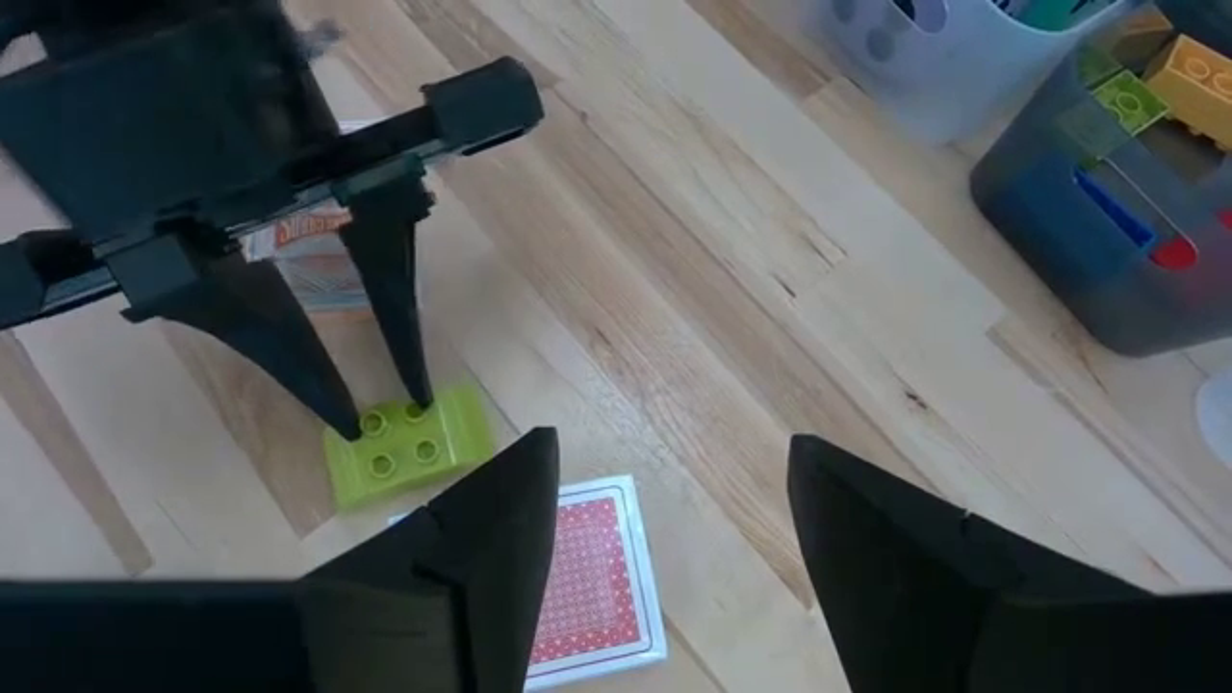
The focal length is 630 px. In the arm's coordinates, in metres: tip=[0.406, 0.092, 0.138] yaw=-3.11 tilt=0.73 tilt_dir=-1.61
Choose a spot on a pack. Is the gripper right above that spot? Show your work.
Pack: at (599, 559)
Spot straight below the gripper: (622, 527)
Error right in the picture ≈ -0.008 m
Error up in the picture ≈ -0.011 m
Picture right, in the arm's axes = (cos(yaw), sin(yaw)) = (cos(-3.11), sin(-3.11)) = (-1.000, -0.032)
Picture up, in the arm's axes = (-sin(yaw), cos(yaw)) = (0.032, -1.000)
Move = error right · picture right + error up · picture up = -0.008 · (-1.000, -0.032) + (-0.011) · (0.032, -1.000) = (0.008, 0.011) m
Goal = tip + move = (0.406, 0.092) + (0.008, 0.011) = (0.414, 0.103) m
Length of the move = √(0.008² + 0.011²) = 0.014 m
Lined up (within 0.02 m)? 0.014 < 0.02, so yes
